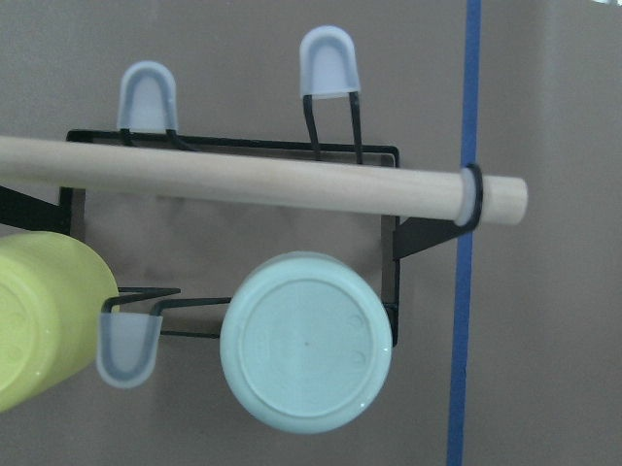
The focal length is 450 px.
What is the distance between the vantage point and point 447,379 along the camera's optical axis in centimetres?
29.6

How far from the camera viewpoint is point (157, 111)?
0.517 ft

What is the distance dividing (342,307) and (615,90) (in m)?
0.290

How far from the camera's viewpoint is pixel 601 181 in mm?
308

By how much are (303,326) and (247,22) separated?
0.262 m

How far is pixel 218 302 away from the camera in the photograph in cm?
30.4

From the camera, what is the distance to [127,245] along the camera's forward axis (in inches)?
12.24

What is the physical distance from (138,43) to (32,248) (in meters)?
0.209

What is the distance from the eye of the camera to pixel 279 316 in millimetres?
148

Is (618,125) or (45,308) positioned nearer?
(45,308)

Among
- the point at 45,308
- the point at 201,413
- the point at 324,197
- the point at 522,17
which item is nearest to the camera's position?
the point at 324,197

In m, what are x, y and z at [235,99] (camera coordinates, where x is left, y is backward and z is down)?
(0.054, -0.322, -0.097)

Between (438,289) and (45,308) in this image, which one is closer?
(45,308)

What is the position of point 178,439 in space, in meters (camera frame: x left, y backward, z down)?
(0.087, -0.297, 0.135)

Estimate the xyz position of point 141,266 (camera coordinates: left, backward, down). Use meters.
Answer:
(0.116, -0.309, 0.022)

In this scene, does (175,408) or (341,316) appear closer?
(341,316)

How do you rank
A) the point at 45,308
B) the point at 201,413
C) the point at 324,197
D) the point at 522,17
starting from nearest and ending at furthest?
the point at 324,197 < the point at 45,308 < the point at 201,413 < the point at 522,17

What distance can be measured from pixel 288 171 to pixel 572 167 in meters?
0.259

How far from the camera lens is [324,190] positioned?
0.132 metres

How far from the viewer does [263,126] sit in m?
0.319

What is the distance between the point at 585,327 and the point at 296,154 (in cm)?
22.6

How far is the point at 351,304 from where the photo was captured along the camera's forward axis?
5.86 inches

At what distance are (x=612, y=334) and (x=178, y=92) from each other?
340mm
